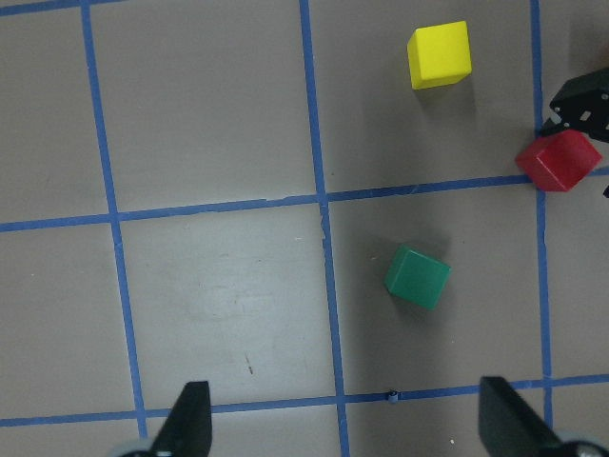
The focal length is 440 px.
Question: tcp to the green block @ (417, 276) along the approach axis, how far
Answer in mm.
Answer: 289 mm.

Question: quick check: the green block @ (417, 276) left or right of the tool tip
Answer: Right.

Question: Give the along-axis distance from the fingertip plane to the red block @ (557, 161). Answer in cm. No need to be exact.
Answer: 29 cm.

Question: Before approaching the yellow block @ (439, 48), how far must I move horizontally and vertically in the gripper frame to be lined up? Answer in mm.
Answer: 113 mm right, then 202 mm up.

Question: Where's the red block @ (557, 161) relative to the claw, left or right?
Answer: Right.

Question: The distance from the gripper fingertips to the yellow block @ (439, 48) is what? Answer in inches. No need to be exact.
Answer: 15 in.

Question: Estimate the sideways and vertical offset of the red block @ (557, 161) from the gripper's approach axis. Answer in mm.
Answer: 232 mm right, then 94 mm up.

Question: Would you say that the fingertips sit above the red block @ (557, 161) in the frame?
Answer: No.

